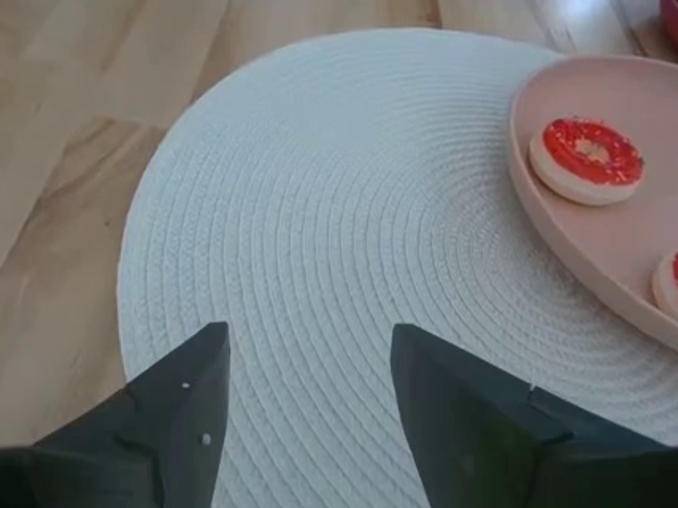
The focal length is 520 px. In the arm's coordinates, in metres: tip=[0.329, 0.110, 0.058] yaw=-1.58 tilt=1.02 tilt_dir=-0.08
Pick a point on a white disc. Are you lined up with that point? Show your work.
White disc: at (327, 227)
Where the gripper would land if lowered vertically: (280, 447)
Offset right in the picture ~ 0.021 m
Offset up in the picture ~ 0.091 m
Picture right, in the arm's axes = (cos(yaw), sin(yaw)) = (cos(-1.58), sin(-1.58)) = (-0.009, -1.000)
Picture up, in the arm's axes = (-sin(yaw), cos(yaw)) = (1.000, -0.009)
Move = offset right * picture right + offset up * picture up = 0.021 * (-0.009, -1.000) + 0.091 * (1.000, -0.009) = (0.091, -0.022) m
Goal = tip + move = (0.329, 0.110) + (0.091, -0.022) = (0.420, 0.088) m
Distance to move = sqrt(0.091**2 + (-0.022)**2) = 0.094 m
Lined up (within 0.02 m)? 0.094 >= 0.02, so no
